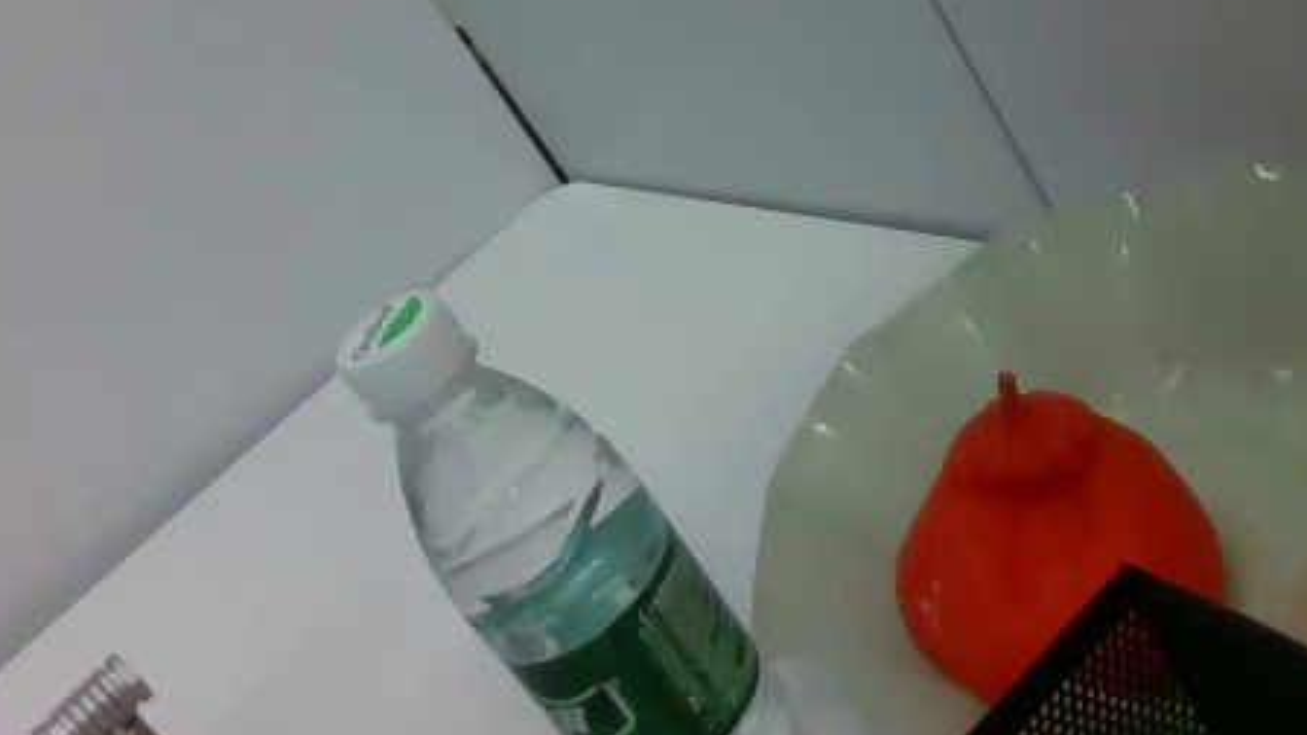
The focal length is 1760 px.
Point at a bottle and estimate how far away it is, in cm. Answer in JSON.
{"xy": [573, 590], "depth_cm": 47.0}
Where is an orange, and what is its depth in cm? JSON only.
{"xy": [1054, 532], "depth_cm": 45.9}
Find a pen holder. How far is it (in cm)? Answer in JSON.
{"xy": [1200, 721], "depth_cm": 35.8}
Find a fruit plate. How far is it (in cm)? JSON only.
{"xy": [1258, 284], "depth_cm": 53.6}
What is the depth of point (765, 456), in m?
0.66
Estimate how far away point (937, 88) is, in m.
0.66
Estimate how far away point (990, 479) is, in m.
0.47
